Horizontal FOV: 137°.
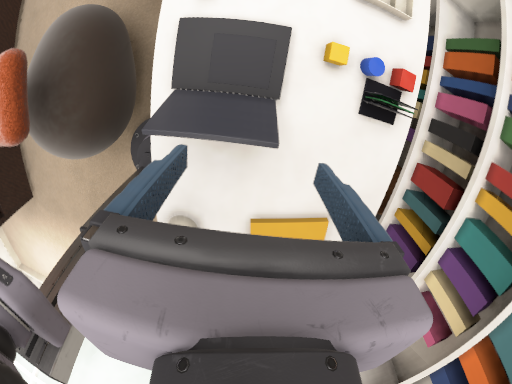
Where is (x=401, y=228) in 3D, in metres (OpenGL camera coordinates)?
(0.807, -0.202, -0.987)

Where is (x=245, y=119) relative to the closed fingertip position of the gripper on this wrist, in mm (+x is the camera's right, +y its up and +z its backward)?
(-16, 107, -173)

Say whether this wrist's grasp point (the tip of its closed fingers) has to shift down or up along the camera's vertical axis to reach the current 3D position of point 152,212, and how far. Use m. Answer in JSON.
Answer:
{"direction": "down", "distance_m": 0.040}

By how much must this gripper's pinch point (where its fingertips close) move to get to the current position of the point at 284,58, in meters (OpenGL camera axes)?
(0.067, 0.273, -0.208)

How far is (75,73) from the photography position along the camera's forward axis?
1.725ft

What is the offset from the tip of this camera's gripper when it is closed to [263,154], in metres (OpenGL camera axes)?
(0.022, 0.069, -0.336)

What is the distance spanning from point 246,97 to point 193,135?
0.595 ft

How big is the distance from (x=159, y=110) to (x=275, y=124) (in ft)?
0.748

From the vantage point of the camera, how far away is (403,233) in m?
0.946

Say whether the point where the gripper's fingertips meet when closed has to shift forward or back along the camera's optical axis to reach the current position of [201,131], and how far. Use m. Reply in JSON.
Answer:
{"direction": "forward", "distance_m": 0.130}

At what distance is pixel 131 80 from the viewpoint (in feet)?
2.552

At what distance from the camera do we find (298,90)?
1.521ft

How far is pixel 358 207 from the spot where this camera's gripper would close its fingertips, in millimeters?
110

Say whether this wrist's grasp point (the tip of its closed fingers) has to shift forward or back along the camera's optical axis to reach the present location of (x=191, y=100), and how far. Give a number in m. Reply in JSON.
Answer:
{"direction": "forward", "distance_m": 0.201}

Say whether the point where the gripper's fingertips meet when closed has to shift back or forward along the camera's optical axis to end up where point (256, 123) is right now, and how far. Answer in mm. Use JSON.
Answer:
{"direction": "forward", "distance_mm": 169}

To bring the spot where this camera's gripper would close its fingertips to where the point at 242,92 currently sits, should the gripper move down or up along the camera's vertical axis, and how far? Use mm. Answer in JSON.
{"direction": "up", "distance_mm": 200}

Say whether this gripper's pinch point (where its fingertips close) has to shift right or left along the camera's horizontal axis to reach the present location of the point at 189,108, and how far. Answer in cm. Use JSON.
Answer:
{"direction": "left", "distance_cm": 12.7}

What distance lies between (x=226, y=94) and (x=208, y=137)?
168 millimetres

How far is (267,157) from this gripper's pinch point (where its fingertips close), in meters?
0.348

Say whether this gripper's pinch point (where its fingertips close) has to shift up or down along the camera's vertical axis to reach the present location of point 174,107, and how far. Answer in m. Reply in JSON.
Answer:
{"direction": "up", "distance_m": 0.141}
